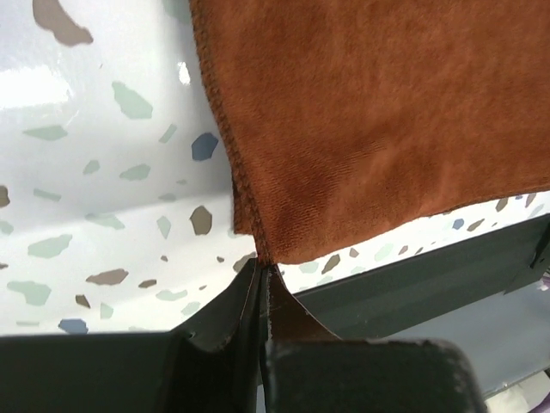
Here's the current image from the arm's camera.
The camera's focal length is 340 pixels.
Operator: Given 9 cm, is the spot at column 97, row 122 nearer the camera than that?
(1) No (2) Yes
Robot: (1) No
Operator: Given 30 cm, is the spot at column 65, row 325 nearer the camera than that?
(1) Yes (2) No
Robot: (1) Yes
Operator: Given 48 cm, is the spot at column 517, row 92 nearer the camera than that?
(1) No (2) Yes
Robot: (2) Yes
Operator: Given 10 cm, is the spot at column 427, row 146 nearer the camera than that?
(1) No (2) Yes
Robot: (1) No
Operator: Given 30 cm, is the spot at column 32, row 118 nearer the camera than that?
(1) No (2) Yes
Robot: (2) Yes
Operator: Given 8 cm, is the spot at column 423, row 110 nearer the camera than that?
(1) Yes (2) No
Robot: (2) No
